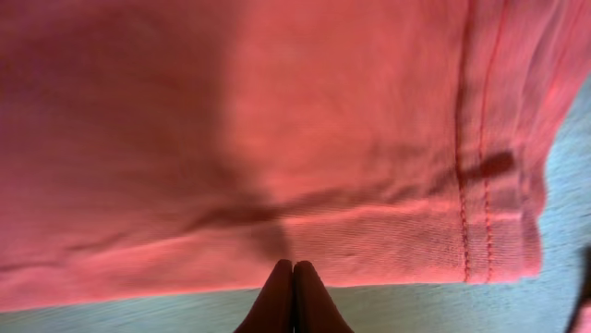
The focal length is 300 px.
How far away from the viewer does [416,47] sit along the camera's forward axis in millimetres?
77

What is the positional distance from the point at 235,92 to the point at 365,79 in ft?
0.120

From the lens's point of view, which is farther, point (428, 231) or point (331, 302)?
point (428, 231)

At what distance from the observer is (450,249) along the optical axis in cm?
10.9

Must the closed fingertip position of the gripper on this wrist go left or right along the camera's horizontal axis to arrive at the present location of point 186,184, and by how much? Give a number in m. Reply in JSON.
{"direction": "left", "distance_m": 0.036}

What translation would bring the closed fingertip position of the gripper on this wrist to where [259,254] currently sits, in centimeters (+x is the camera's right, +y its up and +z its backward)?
(-1.3, 0.0, -2.3)

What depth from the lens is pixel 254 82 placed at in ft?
0.276

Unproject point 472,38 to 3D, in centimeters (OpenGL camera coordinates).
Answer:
(4.5, 3.2, -7.5)

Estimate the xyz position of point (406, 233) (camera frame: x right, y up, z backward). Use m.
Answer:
(0.041, -0.025, -0.109)

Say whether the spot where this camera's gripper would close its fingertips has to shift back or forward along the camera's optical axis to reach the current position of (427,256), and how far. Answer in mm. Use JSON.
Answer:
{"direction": "forward", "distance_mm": 18}

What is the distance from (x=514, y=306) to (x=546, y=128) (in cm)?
9.5

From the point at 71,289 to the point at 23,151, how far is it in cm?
7.1

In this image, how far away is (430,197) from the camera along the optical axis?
100mm

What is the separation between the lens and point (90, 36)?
0.250ft

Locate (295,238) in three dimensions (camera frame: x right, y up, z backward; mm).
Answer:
(1, -27, -113)

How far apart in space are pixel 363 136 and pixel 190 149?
5.5 centimetres

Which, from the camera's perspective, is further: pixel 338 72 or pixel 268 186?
pixel 268 186

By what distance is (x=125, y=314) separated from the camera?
0.475 ft

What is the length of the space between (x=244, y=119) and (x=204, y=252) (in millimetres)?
60

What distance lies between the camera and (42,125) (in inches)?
3.57

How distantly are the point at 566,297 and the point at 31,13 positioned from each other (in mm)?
217

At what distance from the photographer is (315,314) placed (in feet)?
0.198

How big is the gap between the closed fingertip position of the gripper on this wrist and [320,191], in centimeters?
2.9

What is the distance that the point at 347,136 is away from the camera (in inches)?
3.63

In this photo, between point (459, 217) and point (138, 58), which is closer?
point (138, 58)

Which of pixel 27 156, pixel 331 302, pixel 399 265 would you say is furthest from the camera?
pixel 399 265

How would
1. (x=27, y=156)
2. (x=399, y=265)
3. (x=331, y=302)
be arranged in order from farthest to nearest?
(x=399, y=265)
(x=27, y=156)
(x=331, y=302)
